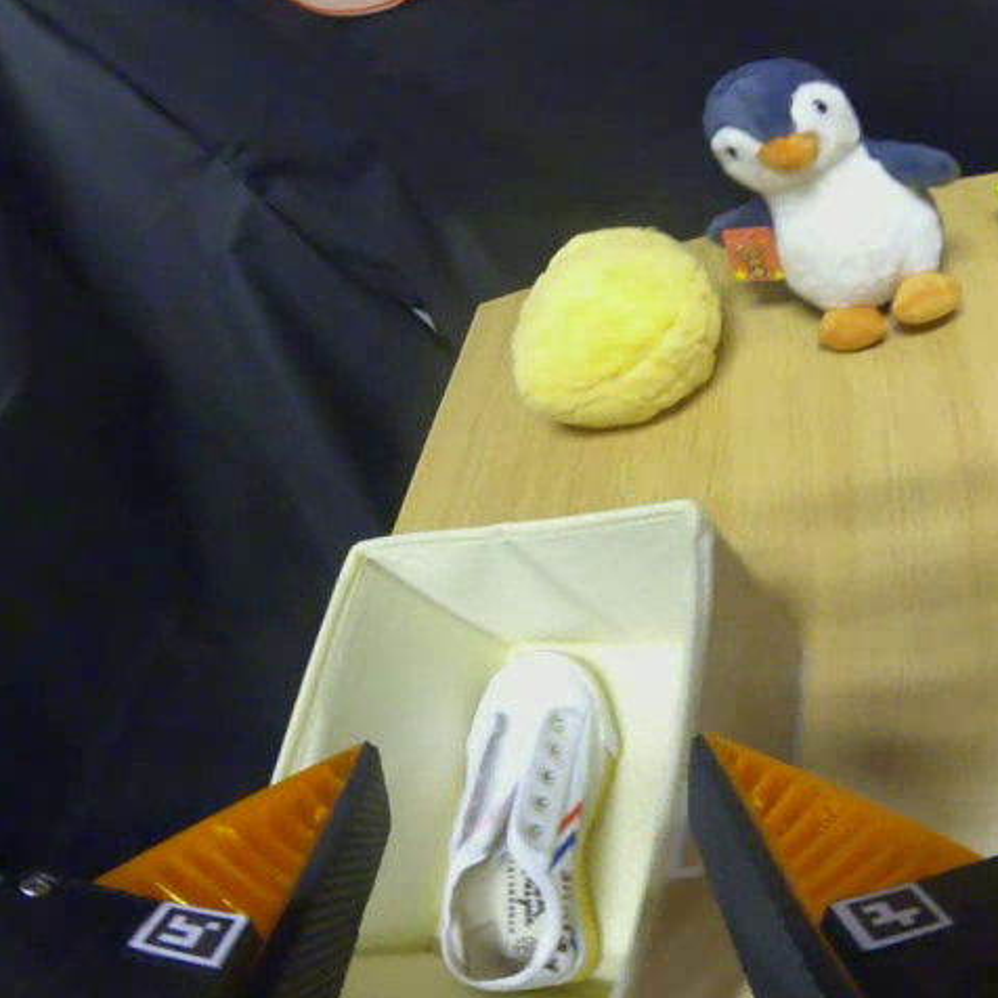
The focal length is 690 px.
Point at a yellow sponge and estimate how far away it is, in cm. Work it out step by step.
Position in the image: (617, 334)
Opposite edges: (516, 328), (720, 328)
Apparent size = 720 − 516 = 204 px
Physical size ≈ 14.1 cm
Distance from the camera = focal length × physical size ÷ apparent size = 690 × 14.1 ÷ 204 = 47.7 cm
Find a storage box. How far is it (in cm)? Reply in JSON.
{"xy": [617, 586], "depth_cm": 29.9}
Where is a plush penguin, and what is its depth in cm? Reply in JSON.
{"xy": [841, 187], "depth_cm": 37.2}
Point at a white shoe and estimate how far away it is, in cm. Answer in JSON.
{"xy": [544, 743], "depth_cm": 32.3}
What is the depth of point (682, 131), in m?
0.627
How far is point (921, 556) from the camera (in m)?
0.336
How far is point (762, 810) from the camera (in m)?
0.108
